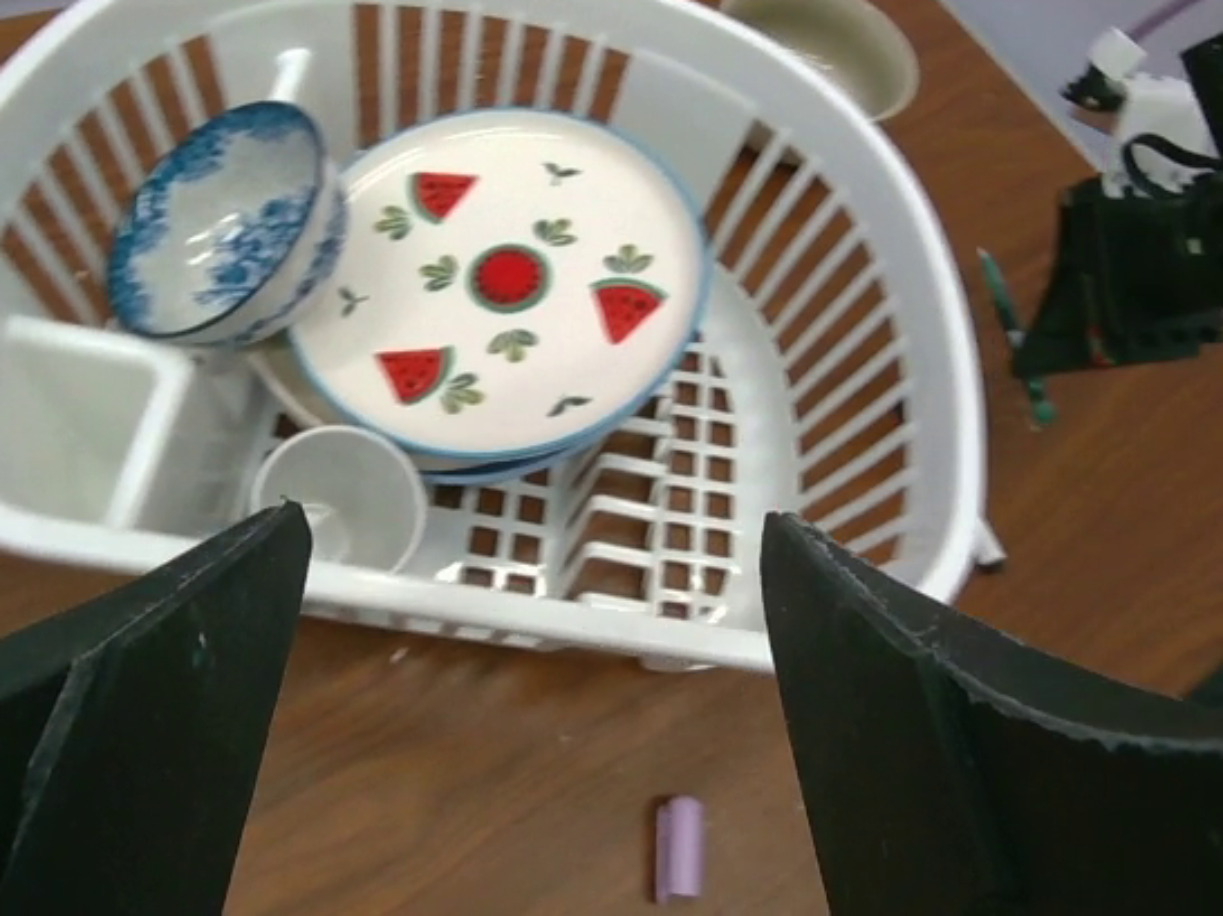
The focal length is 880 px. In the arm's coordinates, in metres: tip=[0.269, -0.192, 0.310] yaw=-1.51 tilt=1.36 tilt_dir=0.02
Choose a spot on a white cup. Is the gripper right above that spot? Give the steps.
White cup: at (357, 489)
Spot straight below the gripper: (443, 752)
Error right in the picture ≈ -0.046 m
Error up in the picture ≈ 0.092 m
Picture right, in the arm's axes = (cos(yaw), sin(yaw)) = (cos(-1.51), sin(-1.51)) = (0.061, -0.998)
Picture up, in the arm's axes = (-sin(yaw), cos(yaw)) = (0.998, 0.061)
Move = error right × picture right + error up × picture up = -0.046 × (0.061, -0.998) + 0.092 × (0.998, 0.061) = (0.089, 0.052) m
Target = tip + move = (0.269, -0.192) + (0.089, 0.052) = (0.358, -0.140) m
Length of the move = √(0.089² + 0.052²) = 0.103 m
Lined up (within 0.02 m)? 0.103 ≥ 0.02, so no
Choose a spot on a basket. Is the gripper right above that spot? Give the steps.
Basket: at (54, 435)
Spot straight below the gripper: (443, 752)
Error right in the picture ≈ -0.175 m
Error up in the picture ≈ 0.111 m
Picture right, in the arm's axes = (cos(yaw), sin(yaw)) = (cos(-1.51), sin(-1.51)) = (0.061, -0.998)
Picture up, in the arm's axes = (-sin(yaw), cos(yaw)) = (0.998, 0.061)
Move = error right × picture right + error up × picture up = -0.175 × (0.061, -0.998) + 0.111 × (0.998, 0.061) = (0.100, 0.181) m
Target = tip + move = (0.269, -0.192) + (0.100, 0.181) = (0.369, -0.011) m
Length of the move = √(0.100² + 0.181²) = 0.207 m
Lined up (within 0.02 m)? 0.207 ≥ 0.02, so no
